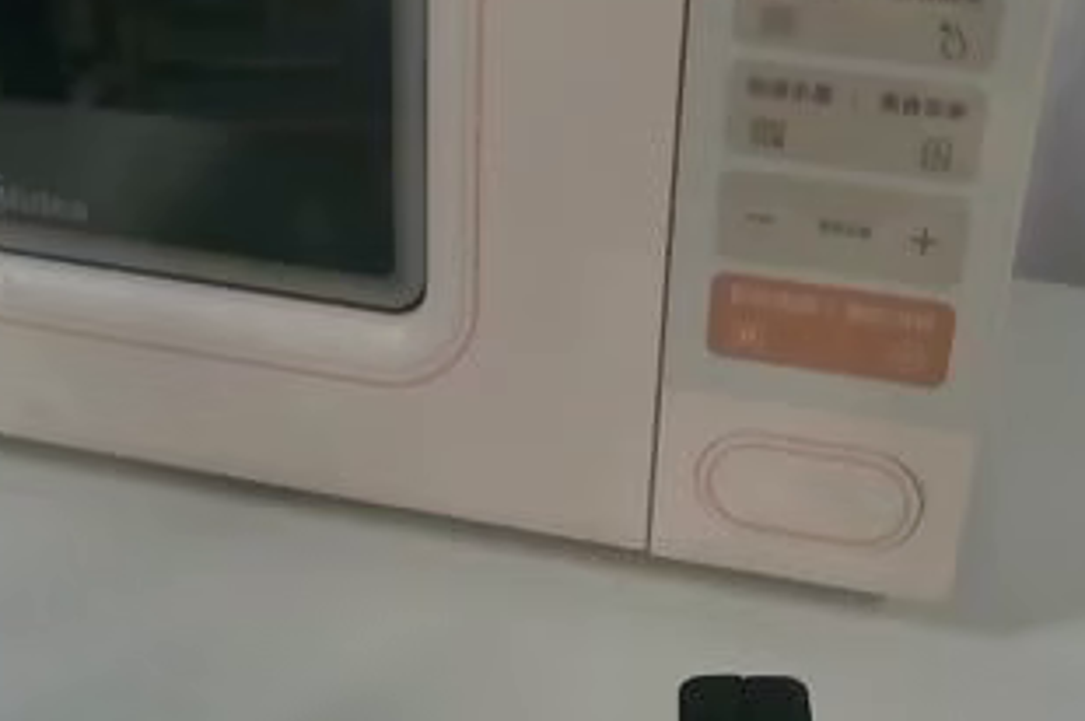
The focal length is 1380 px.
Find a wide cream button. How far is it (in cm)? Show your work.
Location: (813, 491)
Endpoints: (697, 475), (922, 507)
Span in pixels = sqrt((922 - 697)**2 + (507 - 475)**2) = 227 px
True span ~ 5.8 cm
Distance from the camera = focal length * true span / span in pixels = 1380 * 5.8 / 227 = 35.3 cm
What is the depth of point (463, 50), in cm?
33.0
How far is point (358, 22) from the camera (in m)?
0.336
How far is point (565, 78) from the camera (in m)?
0.327
